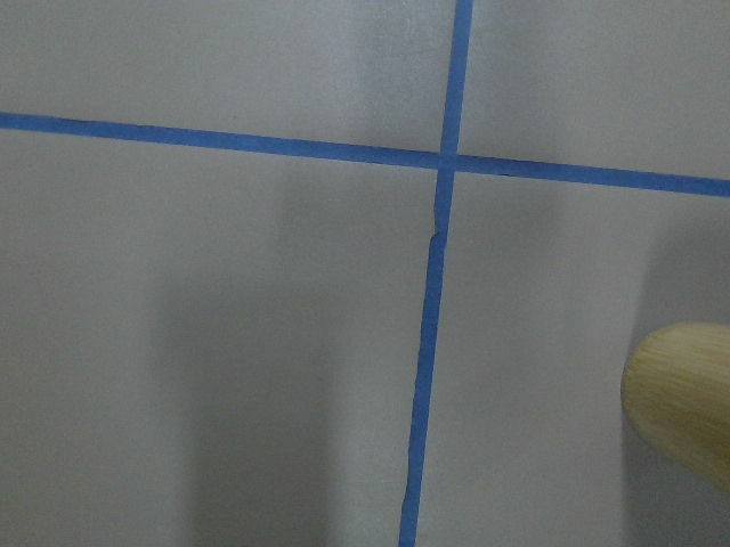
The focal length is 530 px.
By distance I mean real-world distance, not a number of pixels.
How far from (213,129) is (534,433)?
268 mm

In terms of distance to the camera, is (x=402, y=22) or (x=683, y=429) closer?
(x=683, y=429)

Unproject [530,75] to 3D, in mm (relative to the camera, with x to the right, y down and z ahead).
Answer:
(99, -118, 316)

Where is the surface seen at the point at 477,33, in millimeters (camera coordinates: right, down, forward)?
(67, -144, 317)

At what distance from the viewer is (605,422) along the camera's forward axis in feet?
1.04

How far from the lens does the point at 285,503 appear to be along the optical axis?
323 millimetres

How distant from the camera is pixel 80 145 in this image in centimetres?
32.5

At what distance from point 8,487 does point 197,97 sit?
271 mm

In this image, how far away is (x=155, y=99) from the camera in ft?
1.06

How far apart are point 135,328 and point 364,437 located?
156 millimetres

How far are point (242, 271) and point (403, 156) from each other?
12.0cm

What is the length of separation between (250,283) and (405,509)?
0.17 meters

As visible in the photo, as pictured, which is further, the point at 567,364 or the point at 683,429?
the point at 567,364

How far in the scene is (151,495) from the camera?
0.33 m

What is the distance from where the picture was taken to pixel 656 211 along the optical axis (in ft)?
1.03

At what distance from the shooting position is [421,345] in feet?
1.05

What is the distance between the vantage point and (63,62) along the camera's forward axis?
12.81 inches

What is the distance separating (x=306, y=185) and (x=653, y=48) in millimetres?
223

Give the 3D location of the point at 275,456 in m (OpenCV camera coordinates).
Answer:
(-0.056, 0.113, 0.323)

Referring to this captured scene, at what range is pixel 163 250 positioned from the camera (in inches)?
12.77
